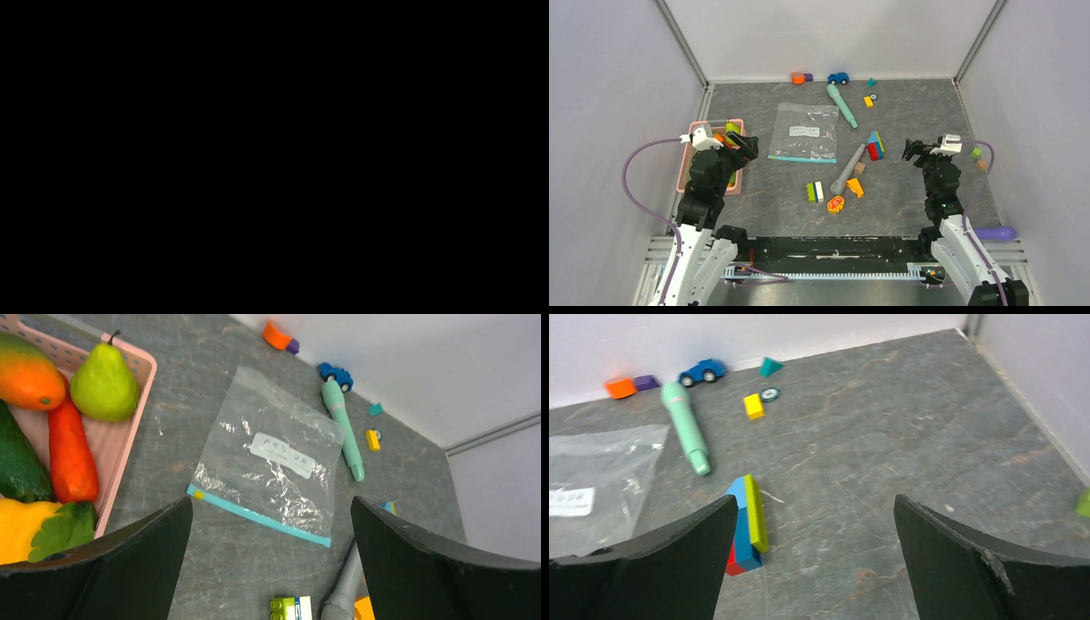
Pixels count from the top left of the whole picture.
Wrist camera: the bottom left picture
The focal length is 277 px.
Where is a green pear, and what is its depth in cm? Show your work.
Location: (103, 385)
Opposite edges: (71, 395), (131, 372)
Size in the image = √((131 − 71)² + (395 − 372)²) = 64 px
True size ≈ 7.1 cm
Depth = focal length × true size ÷ size in the image = 277 × 7.1 ÷ 64 = 30.7 cm
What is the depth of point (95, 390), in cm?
30.9
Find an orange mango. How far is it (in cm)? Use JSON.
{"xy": [25, 377], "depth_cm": 26.9}
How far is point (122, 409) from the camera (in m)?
0.329
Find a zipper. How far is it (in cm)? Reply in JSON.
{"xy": [258, 517], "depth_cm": 43.9}
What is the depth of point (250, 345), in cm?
57.8
